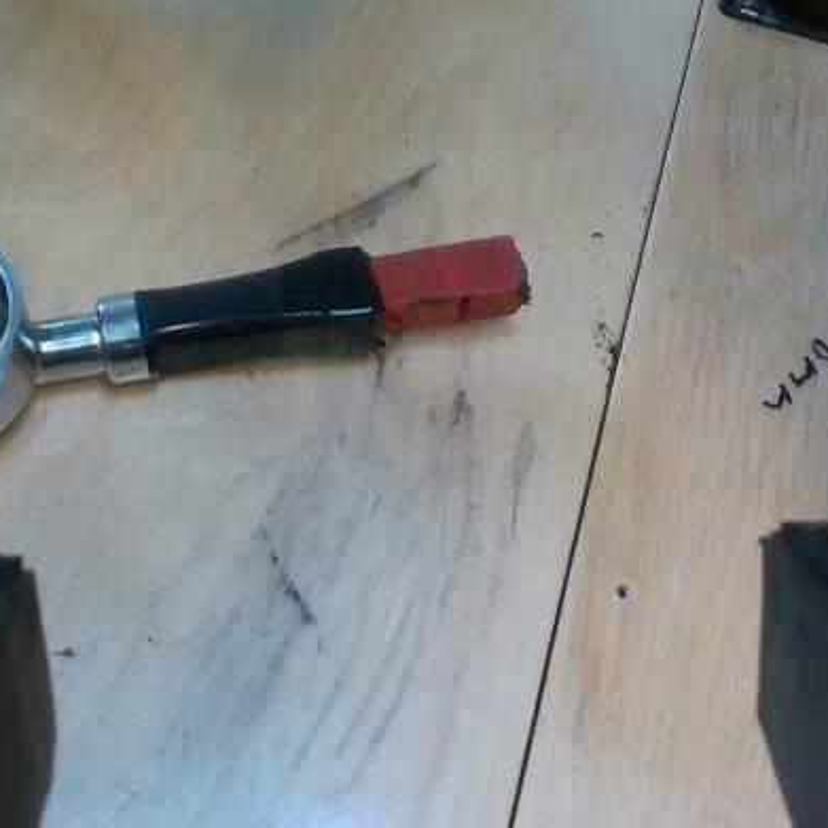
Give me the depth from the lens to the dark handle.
378 millimeters
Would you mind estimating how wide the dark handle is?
25 millimeters
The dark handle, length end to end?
69 millimeters
